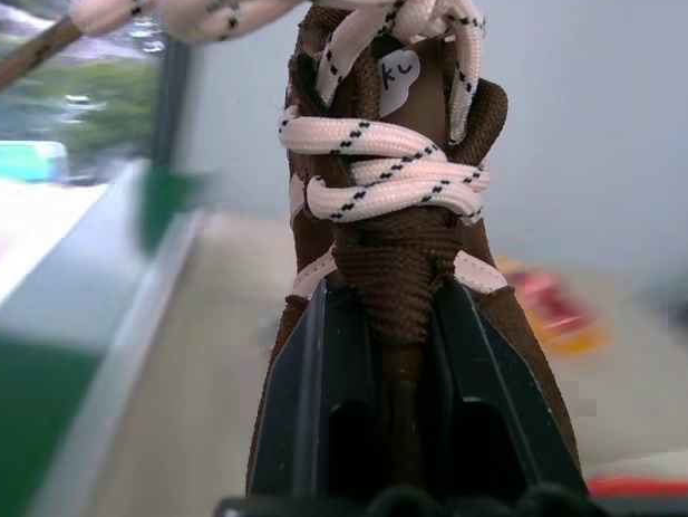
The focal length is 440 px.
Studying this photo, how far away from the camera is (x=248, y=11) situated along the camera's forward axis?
67 mm

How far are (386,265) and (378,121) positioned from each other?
0.03 meters

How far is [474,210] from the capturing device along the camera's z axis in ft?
0.28

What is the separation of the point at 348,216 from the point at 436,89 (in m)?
0.04

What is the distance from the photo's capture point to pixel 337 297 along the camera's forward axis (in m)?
0.07

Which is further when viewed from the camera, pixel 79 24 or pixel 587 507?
pixel 79 24

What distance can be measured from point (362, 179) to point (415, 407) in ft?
0.13

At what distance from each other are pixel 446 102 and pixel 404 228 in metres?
0.04

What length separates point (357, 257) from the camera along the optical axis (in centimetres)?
7.7

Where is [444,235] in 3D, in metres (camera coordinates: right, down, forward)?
(0.018, -0.004, 0.080)

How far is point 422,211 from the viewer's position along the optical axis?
0.08m

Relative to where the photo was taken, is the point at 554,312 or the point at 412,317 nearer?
the point at 412,317

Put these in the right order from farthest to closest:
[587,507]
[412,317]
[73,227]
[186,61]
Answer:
[186,61]
[73,227]
[412,317]
[587,507]

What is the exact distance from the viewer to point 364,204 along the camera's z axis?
0.08m

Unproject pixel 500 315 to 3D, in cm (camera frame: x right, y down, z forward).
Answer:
(3.4, 1.2, 9.4)

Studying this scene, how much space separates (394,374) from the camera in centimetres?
6.9

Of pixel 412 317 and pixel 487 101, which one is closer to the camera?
pixel 412 317

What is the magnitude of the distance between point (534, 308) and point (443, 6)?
56.7 cm

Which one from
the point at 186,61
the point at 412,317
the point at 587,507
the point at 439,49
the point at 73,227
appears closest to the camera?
the point at 587,507

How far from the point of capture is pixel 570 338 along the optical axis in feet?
1.89

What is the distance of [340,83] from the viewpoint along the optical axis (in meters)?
0.09

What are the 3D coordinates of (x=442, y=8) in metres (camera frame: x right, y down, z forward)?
(0.018, -0.045, 0.079)
